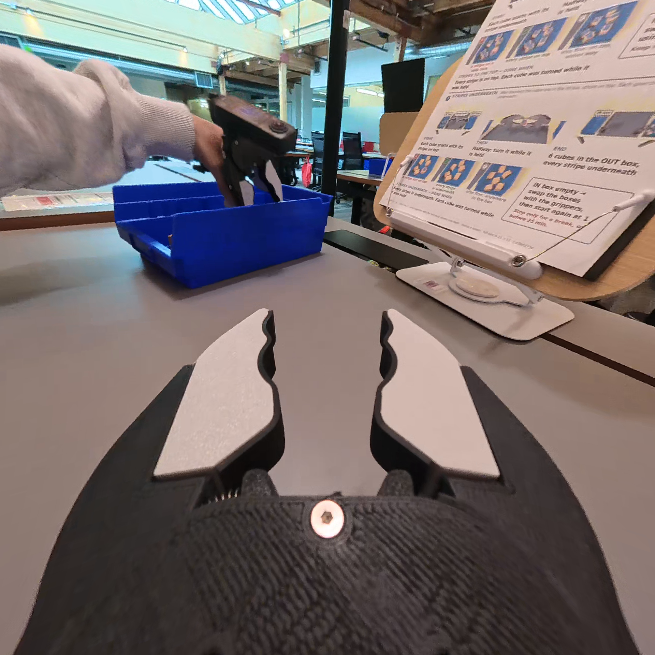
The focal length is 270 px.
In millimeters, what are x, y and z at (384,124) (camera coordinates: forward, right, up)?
(1784, 369, 1316)

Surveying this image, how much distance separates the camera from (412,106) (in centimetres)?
160.4

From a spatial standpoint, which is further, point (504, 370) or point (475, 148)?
point (475, 148)

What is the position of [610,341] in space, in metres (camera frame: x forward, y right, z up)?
(0.345, 0.355, -0.018)

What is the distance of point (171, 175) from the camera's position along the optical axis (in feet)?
3.76

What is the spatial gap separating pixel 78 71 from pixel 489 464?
53.0cm

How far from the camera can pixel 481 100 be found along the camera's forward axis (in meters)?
0.34

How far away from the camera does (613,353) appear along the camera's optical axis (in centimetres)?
32.4

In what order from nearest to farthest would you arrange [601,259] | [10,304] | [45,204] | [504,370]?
[601,259]
[504,370]
[10,304]
[45,204]

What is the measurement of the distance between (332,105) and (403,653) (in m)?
1.01

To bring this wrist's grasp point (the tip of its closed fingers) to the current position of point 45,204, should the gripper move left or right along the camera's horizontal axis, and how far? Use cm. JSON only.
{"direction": "left", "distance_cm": 62.9}

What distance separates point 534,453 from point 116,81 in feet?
1.69

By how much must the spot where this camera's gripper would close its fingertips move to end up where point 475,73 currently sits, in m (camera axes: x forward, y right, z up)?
(0.204, 0.187, 0.315)

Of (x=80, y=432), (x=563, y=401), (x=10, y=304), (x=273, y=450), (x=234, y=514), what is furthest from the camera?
(x=10, y=304)

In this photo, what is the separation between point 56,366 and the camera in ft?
0.80

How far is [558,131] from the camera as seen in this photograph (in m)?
0.27

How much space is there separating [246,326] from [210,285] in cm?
32.1

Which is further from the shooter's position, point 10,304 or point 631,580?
point 10,304

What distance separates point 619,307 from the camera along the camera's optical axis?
7.014ft

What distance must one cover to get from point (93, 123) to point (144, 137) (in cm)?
5.2

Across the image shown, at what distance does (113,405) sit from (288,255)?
34.0 cm

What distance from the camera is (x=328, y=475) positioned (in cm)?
18.2

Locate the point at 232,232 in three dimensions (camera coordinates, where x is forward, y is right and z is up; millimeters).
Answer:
(376, -130, 130)

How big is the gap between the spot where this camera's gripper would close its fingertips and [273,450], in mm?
83

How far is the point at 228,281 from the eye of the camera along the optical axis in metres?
0.41

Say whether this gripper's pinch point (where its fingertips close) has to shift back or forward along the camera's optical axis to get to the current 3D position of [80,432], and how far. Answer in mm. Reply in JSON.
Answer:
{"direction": "forward", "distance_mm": 50}

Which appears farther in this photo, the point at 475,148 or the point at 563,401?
the point at 475,148
